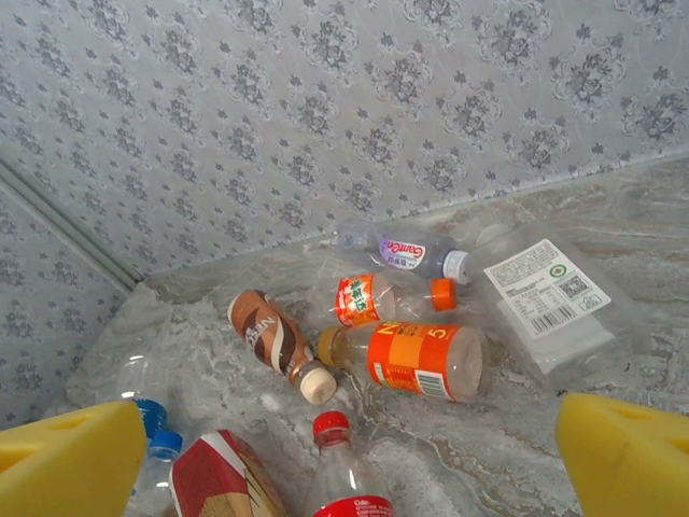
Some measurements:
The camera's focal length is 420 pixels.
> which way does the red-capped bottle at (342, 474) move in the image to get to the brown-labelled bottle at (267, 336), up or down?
Up
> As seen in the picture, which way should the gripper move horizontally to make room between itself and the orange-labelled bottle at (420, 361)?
Left
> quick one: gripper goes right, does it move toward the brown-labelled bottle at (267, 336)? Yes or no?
No
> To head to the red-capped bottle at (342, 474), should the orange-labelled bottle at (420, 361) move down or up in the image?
Down
